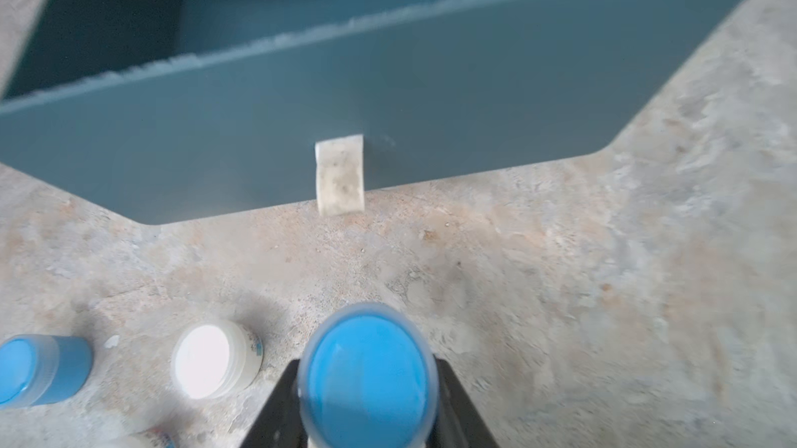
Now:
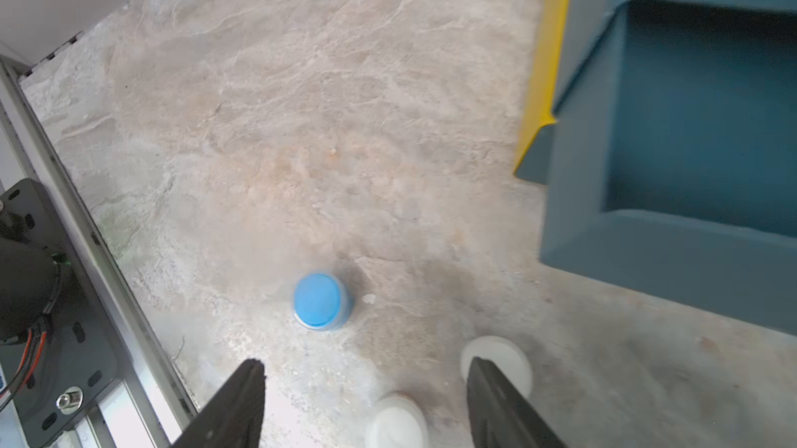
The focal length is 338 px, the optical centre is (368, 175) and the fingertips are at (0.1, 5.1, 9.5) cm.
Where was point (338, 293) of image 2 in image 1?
[33, 352]
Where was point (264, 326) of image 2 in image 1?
out of view
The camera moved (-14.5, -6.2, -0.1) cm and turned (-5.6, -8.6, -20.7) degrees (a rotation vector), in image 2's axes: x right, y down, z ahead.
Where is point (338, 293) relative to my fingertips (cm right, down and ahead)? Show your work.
Same point in image 1: (33, 352)
Lens distortion: small
Without the rotation = (33, 352) rotated by (5.6, 8.6, 20.7) degrees = (100, 193)
Disparity in x = 100 - 338 = -238 px
Pixels from centre = 100 - 368 = -268 px
Depth = (focal length * move right - pixels from centre * move ahead) / disparity = (338 * (-14.5) - (-268) * (-0.1)) / (-238) = (-4901 - 26.8) / (-238) = -4927.8 / (-238) = 20.7 cm
Right of the camera ~ -1.9 cm
Down from the camera ~ 6.7 cm
From the fingertips = (right, down, depth) - fingertips = (-1.9, 6.7, 20.7) - (0.1, 5.1, 9.5) = (-2.0, 1.6, 11.2) cm
Between the fingers? no
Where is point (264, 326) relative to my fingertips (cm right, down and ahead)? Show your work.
Same point in image 1: out of view, so can't triangulate
Estimated depth ~ 24.1 cm
Right of the camera ~ -7.4 cm
Down from the camera ~ 10.0 cm
From the fingertips = (right, down, depth) - fingertips = (-7.4, 10.0, 24.1) - (0.1, 5.1, 9.5) = (-7.5, 4.9, 14.6) cm
Between the fingers? no
